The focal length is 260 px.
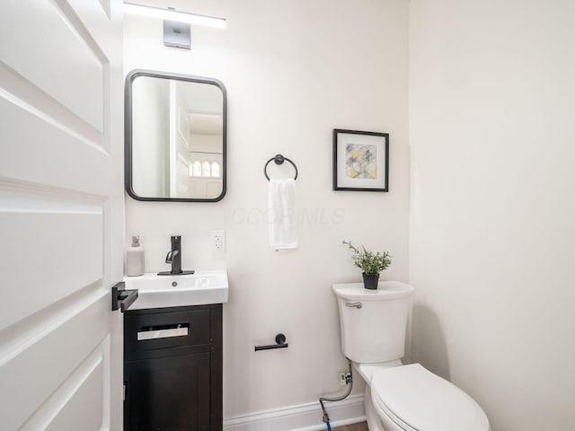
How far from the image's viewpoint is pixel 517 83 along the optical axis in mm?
1126

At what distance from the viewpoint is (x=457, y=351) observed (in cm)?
138

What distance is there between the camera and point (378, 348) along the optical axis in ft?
4.61

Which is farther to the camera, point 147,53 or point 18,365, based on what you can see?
point 147,53

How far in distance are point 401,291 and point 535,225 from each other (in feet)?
2.13

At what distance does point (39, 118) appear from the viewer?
1.41 feet

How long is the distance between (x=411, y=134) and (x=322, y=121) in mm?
639

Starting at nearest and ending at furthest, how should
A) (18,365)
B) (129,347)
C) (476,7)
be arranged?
(18,365) < (129,347) < (476,7)

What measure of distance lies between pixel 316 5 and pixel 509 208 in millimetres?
1548

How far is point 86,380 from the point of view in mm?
581

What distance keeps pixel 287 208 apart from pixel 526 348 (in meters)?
1.22

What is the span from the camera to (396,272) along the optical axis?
5.68 feet

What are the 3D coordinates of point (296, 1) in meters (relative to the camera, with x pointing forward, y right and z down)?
(1.54, 0.05, -1.28)

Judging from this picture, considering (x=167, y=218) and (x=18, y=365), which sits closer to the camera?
(x=18, y=365)

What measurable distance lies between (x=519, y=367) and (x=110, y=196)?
1.68m

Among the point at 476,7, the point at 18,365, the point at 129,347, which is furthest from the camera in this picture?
the point at 476,7

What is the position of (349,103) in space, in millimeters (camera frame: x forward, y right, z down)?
(1647, 398, -712)

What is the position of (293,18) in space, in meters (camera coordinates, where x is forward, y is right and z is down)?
(1.54, 0.03, -1.18)

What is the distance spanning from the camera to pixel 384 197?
5.63 ft

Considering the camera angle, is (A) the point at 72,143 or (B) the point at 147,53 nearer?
(A) the point at 72,143

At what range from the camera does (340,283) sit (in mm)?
1618

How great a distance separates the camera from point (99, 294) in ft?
2.12

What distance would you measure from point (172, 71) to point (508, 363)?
217 cm
